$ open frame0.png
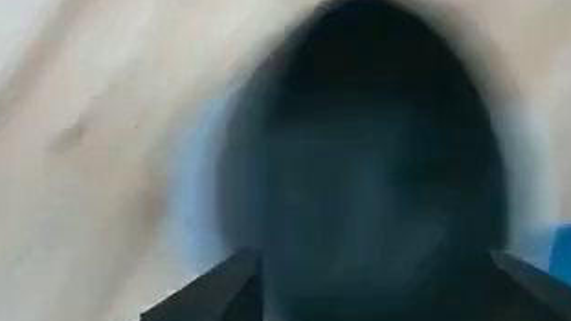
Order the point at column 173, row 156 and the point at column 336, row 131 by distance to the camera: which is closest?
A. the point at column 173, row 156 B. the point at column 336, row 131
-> B
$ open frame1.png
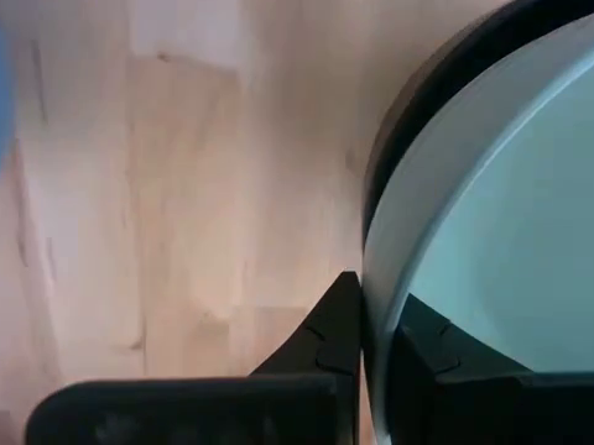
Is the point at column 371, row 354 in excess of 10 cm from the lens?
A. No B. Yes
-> A
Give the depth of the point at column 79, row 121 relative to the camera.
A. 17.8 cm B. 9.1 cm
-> A
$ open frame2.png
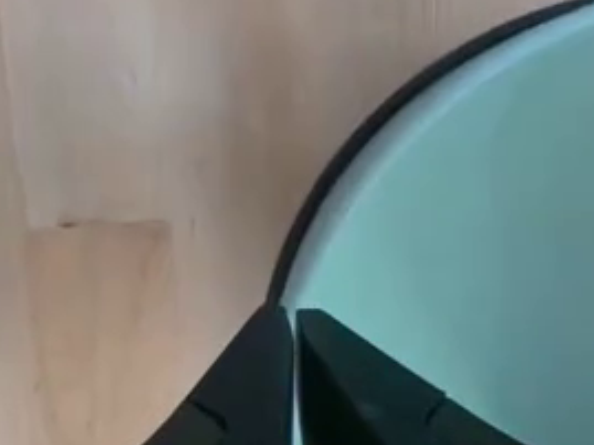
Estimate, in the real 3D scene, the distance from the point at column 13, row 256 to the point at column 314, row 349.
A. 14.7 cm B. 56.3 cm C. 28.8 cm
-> A
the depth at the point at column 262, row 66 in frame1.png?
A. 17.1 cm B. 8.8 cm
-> A
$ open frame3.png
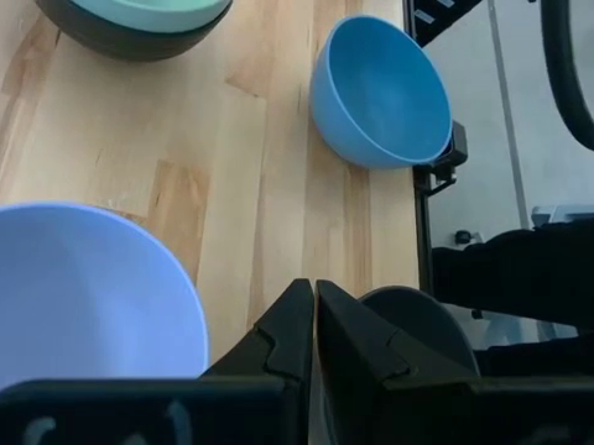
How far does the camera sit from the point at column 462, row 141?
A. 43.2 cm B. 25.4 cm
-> A
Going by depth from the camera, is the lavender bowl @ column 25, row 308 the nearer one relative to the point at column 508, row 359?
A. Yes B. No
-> A
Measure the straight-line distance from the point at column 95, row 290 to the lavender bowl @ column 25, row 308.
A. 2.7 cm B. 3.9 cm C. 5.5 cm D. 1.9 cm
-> B
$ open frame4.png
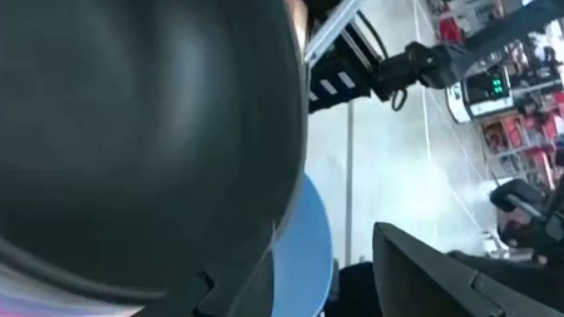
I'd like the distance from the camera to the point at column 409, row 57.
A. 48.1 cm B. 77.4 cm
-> B
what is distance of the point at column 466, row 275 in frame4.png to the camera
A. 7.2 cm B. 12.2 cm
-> A
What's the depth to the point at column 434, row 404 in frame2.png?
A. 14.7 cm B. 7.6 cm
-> B
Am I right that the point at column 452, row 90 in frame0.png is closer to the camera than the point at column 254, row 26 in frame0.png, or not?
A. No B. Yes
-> B
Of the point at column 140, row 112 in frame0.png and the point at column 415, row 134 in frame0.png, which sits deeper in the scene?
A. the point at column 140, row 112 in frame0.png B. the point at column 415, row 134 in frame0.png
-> A
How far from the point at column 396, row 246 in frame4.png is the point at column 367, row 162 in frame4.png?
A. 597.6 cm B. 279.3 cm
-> B
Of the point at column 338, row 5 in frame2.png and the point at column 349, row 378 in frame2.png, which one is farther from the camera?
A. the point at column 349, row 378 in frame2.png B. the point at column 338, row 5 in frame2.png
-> B
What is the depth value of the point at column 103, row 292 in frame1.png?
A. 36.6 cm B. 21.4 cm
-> B
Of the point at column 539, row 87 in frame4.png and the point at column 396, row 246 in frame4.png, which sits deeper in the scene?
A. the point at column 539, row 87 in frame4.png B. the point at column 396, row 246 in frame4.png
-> A
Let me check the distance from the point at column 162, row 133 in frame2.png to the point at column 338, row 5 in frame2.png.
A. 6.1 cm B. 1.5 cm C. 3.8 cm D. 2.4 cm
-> A
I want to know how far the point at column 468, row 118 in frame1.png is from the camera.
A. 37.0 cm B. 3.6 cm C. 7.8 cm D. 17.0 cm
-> C
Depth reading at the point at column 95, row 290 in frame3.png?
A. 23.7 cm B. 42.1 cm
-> A
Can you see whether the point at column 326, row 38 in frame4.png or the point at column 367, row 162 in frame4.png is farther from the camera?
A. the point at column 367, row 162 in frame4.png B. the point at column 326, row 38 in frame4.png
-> A
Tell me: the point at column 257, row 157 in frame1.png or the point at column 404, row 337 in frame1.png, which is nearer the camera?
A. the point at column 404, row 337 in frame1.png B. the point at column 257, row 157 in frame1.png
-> A
